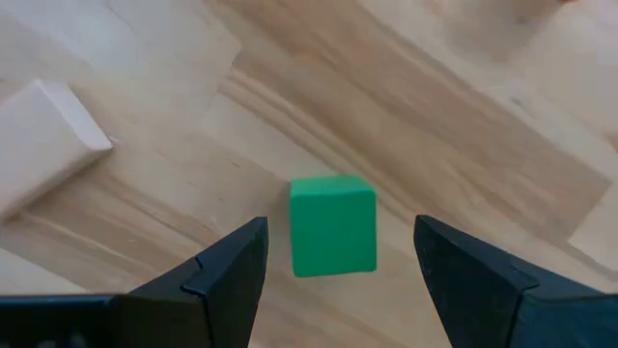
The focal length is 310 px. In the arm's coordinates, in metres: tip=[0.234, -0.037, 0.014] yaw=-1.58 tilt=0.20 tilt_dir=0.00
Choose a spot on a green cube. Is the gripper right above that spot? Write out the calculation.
Green cube: pixel (333, 238)
Going straight down, the gripper lands at: (345, 226)
Error right in the picture ≈ -0.004 m
Error up in the picture ≈ -0.004 m
Picture right, in the arm's axes = (cos(yaw), sin(yaw)) = (cos(-1.58), sin(-1.58)) = (-0.009, -1.000)
Picture up, in the arm's axes = (-sin(yaw), cos(yaw)) = (1.000, -0.009)
Move = error right × picture right + error up × picture up = -0.004 × (-0.009, -1.000) + (-0.004) × (1.000, -0.009) = (-0.004, 0.004) m
Target = tip + move = (0.234, -0.037) + (-0.004, 0.004) = (0.230, -0.033) m
Distance to move = √((-0.004)² + 0.004²) = 0.006 m
Lined up (within 0.02 m)? 0.006 < 0.02, so yes
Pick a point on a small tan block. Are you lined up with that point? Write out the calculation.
Small tan block: pixel (54, 140)
Going straight down, the gripper lands at: (345, 226)
Error right in the picture ≈ -0.110 m
Error up in the picture ≈ 0.029 m
Picture right, in the arm's axes = (cos(yaw), sin(yaw)) = (cos(-1.58), sin(-1.58)) = (-0.009, -1.000)
Picture up, in the arm's axes = (-sin(yaw), cos(yaw)) = (1.000, -0.009)
Move = error right × picture right + error up × picture up = -0.110 × (-0.009, -1.000) + 0.029 × (1.000, -0.009) = (0.030, 0.110) m
Target = tip + move = (0.234, -0.037) + (0.030, 0.110) = (0.264, 0.073) m
Distance to move = √(0.030² + 0.110²) = 0.114 m
Lined up (within 0.02 m)? 0.114 ≥ 0.02, so no
